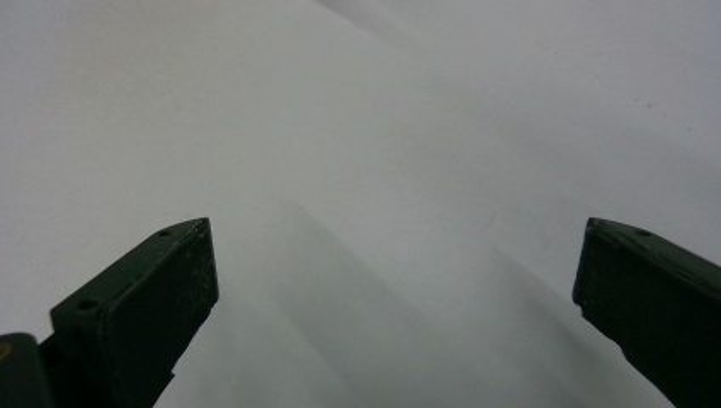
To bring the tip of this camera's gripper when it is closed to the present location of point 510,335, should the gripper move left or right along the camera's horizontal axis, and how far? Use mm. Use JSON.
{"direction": "right", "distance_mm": 35}

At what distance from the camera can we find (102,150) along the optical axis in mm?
151

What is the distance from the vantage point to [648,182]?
127 mm

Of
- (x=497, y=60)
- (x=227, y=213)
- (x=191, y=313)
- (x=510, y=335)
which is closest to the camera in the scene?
(x=191, y=313)

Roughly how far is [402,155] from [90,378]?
0.111 metres

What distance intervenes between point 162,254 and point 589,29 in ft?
0.621

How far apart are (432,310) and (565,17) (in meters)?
0.148

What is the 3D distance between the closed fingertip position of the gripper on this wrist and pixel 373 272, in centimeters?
1.8

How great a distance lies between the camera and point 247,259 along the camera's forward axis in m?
0.124

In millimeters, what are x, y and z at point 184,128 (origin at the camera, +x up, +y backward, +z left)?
(31, -153, 73)

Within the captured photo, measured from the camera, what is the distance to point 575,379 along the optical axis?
0.101 m

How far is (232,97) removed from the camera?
159 millimetres

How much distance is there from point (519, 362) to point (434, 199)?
0.185 ft

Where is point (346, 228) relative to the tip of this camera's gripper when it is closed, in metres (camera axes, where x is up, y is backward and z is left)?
(-0.002, -0.015, 0.014)

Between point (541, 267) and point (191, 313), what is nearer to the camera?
point (191, 313)

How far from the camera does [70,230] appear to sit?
13.5cm

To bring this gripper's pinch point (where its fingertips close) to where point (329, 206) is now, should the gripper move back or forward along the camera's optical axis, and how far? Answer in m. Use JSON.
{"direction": "forward", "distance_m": 0.019}

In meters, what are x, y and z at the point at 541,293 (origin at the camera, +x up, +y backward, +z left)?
(-0.027, -0.113, -0.056)

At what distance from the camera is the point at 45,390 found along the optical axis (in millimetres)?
47

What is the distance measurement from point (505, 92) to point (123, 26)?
0.625 ft

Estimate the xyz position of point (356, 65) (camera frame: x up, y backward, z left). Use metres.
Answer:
(0.061, -0.163, 0.002)

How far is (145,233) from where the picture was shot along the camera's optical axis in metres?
0.132

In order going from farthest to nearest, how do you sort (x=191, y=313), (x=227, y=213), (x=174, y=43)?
(x=174, y=43) → (x=227, y=213) → (x=191, y=313)

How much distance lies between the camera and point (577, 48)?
0.520ft

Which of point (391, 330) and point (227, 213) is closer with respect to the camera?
point (391, 330)

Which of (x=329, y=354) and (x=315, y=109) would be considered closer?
(x=329, y=354)

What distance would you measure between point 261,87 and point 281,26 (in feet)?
0.132
